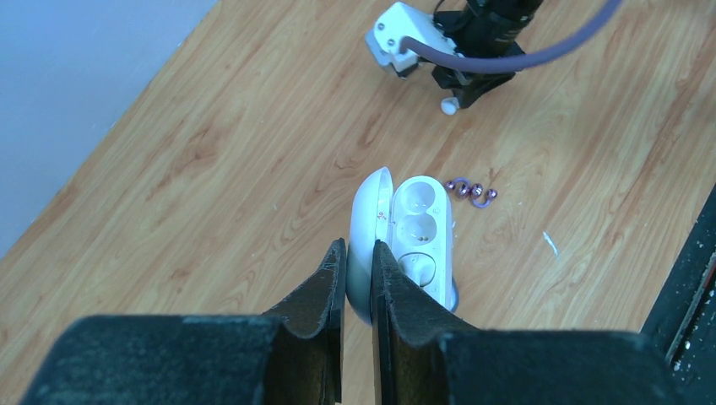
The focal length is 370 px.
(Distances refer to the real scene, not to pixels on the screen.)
**Q: distance between the spot at pixel (38, 48) and the spot at pixel (29, 299)?**
31.9 cm

**Please report the distance between the lens and the spot at pixel (577, 287).**
38.3 cm

**Range to the spot at pixel (29, 299)?**
47.8 cm

**What is the distance between the camera and the spot at pixel (465, 181)?**
42.8 cm

